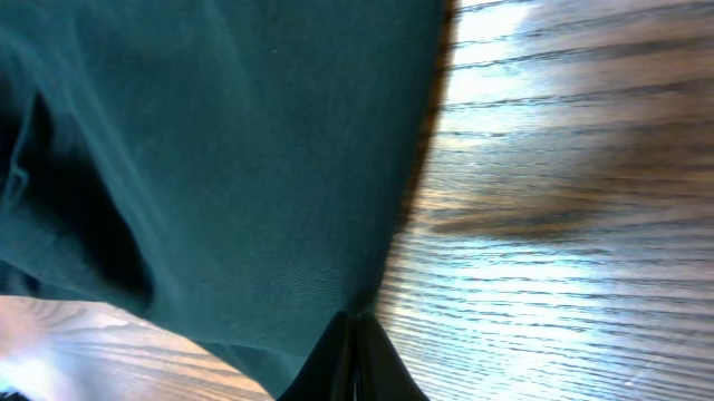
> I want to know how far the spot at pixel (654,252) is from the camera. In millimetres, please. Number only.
84
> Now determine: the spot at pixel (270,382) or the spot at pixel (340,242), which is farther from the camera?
spot at pixel (270,382)
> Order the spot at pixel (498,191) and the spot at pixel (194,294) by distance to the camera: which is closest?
spot at pixel (498,191)
